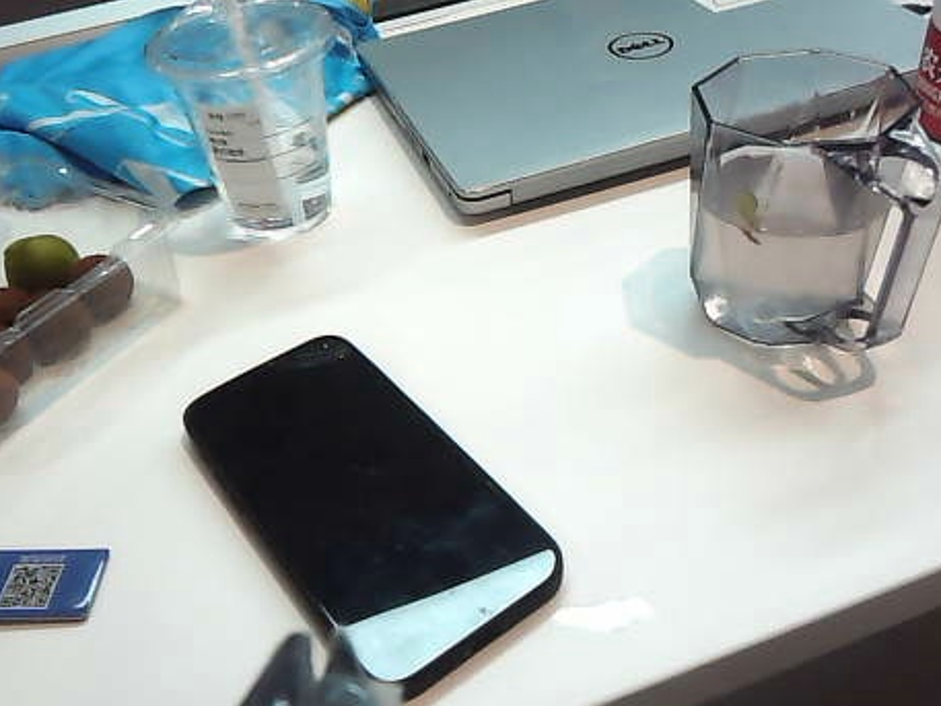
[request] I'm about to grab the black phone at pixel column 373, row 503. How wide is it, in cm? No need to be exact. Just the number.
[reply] 8
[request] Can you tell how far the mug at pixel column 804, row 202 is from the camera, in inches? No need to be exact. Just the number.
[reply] 14
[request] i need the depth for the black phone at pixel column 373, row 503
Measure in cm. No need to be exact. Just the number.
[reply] 34
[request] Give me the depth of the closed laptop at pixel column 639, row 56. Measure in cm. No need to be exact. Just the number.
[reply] 59
